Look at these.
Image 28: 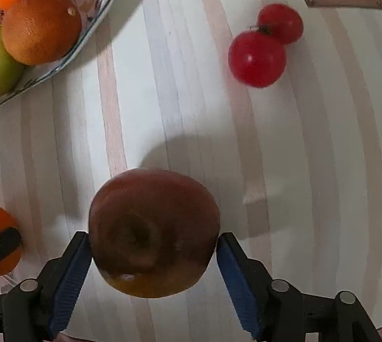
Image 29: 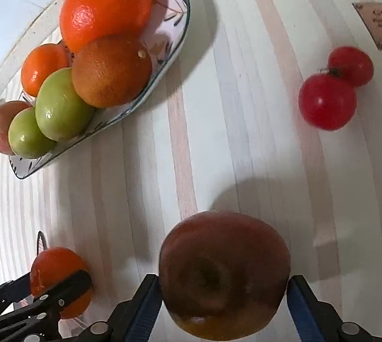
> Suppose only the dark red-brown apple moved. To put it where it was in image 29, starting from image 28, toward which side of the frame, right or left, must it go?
right
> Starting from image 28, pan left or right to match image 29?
left
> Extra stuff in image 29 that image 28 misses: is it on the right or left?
left
